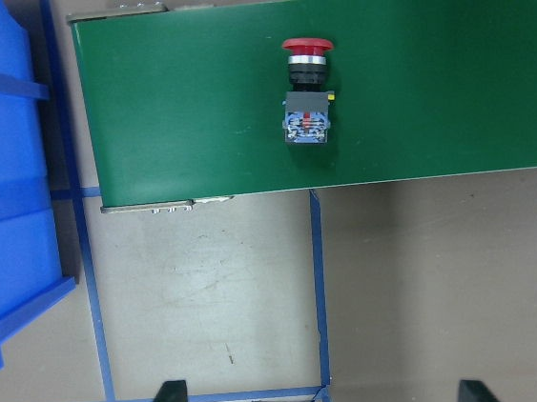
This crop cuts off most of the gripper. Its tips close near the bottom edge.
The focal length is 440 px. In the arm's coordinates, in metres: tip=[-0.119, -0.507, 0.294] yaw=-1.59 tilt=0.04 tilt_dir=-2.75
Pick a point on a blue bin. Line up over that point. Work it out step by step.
Blue bin: at (26, 283)
Going straight down, the gripper lands at: (301, 241)
Offset right in the image: about -0.247 m
Offset up in the image: about -0.020 m
Image right, in the arm's axes = (cos(yaw), sin(yaw)) = (cos(-1.59), sin(-1.59)) = (-0.019, -1.000)
Image up, in the arm's axes = (-sin(yaw), cos(yaw)) = (1.000, -0.019)
Move = offset right * image right + offset up * image up = -0.247 * (-0.019, -1.000) + (-0.020) * (1.000, -0.019) = (-0.015, 0.247) m
Goal = tip + move = (-0.119, -0.507) + (-0.015, 0.247) = (-0.134, -0.260) m
Distance to move = sqrt((-0.015)^2 + 0.247^2) = 0.247 m
Already lined up (within 0.02 m)? 0.247 >= 0.02, so no
